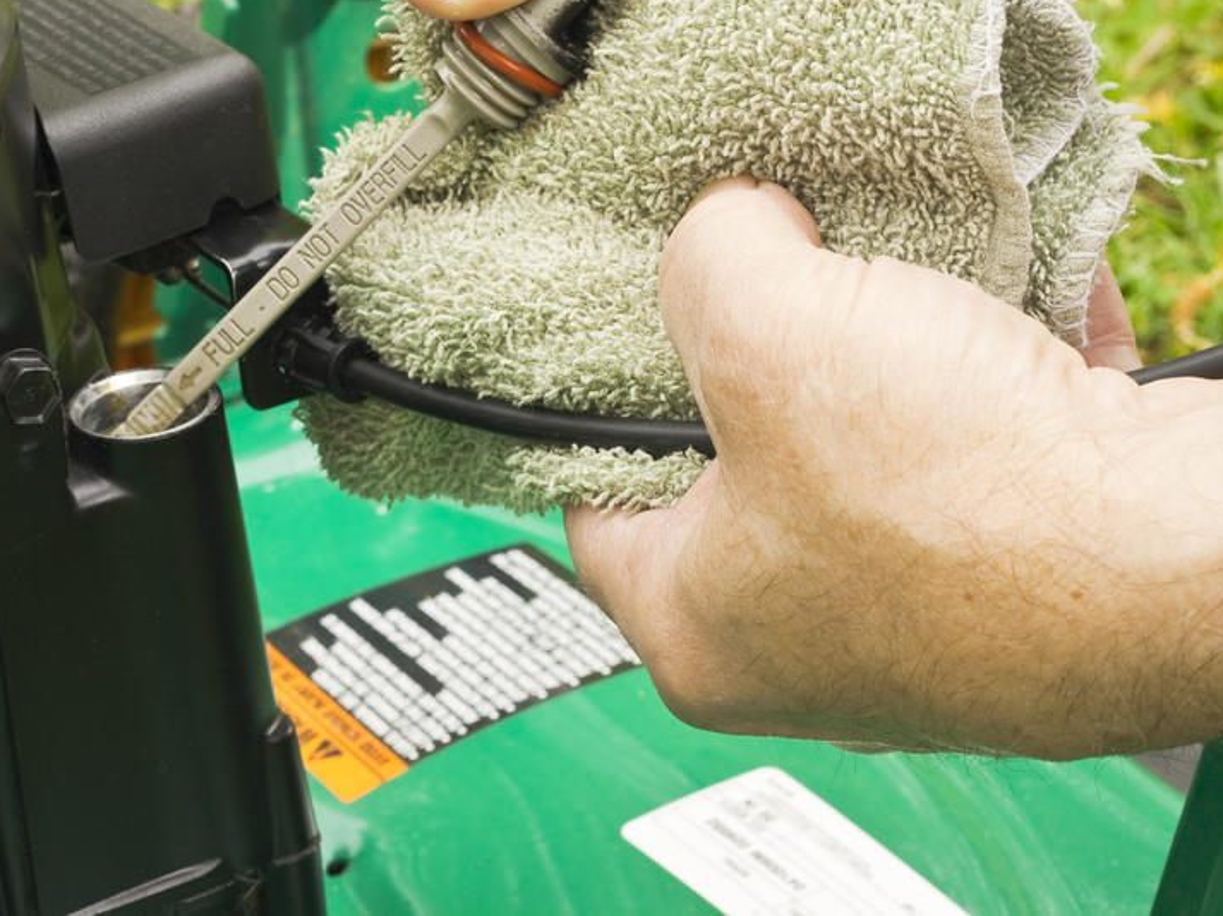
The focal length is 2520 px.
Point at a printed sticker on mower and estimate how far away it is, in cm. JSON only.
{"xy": [434, 661], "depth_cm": 71.4}
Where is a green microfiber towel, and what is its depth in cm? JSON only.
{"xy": [700, 93], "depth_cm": 50.2}
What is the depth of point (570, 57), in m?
0.522
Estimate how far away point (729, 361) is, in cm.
47.6
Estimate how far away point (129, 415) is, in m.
0.525
